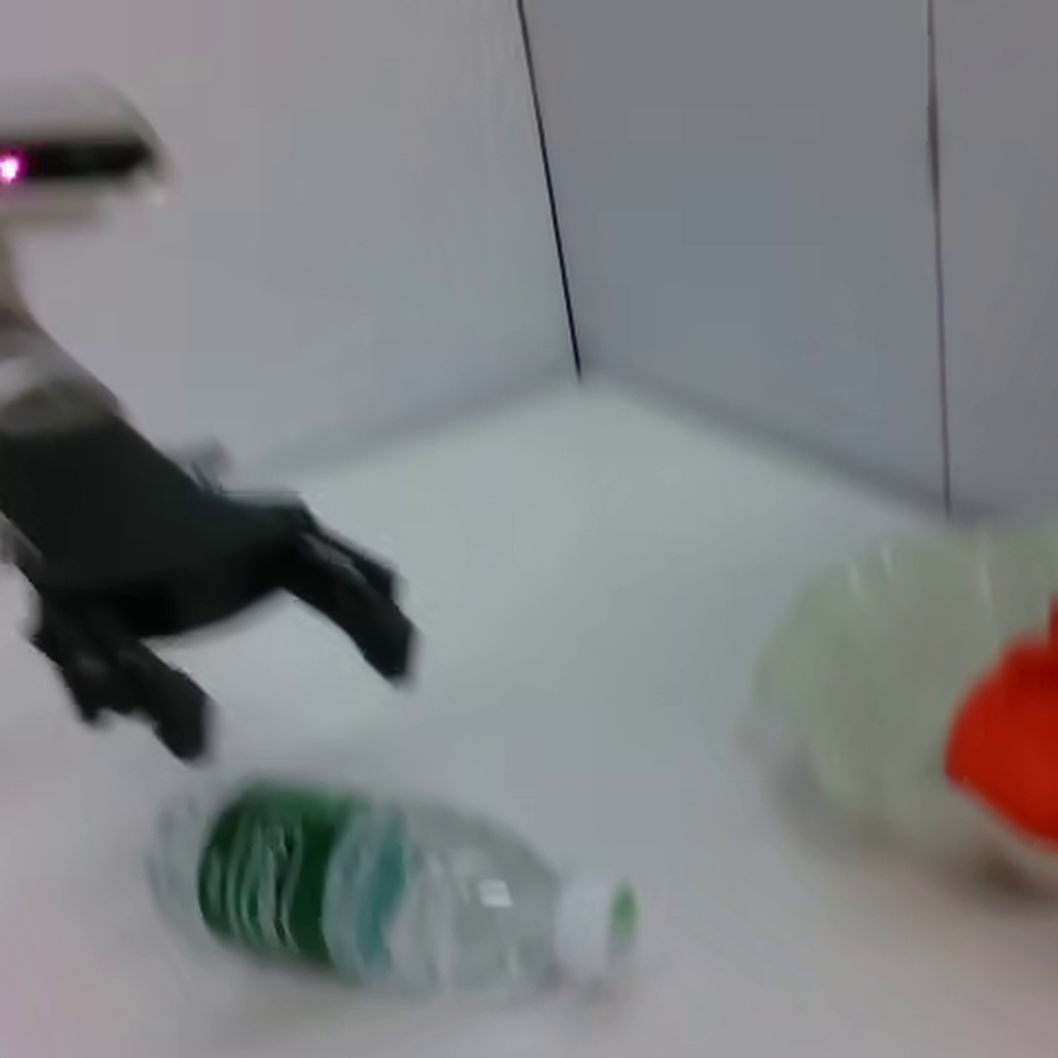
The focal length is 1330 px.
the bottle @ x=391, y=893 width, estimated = 6 centimeters
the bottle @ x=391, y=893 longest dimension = 18 centimeters
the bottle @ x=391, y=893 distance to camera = 45 centimeters
